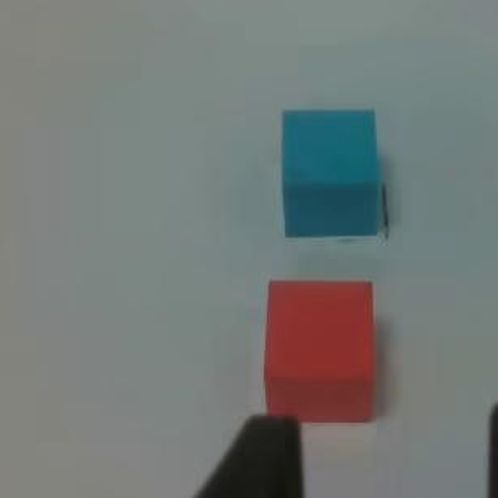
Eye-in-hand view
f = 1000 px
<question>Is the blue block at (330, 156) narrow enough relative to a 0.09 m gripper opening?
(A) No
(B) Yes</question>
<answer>(B)</answer>
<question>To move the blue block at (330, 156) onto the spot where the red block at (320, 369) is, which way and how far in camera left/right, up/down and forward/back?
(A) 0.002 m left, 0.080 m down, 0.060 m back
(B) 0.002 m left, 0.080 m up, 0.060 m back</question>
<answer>(A)</answer>
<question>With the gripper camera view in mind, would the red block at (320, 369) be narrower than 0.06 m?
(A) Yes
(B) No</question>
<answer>(A)</answer>
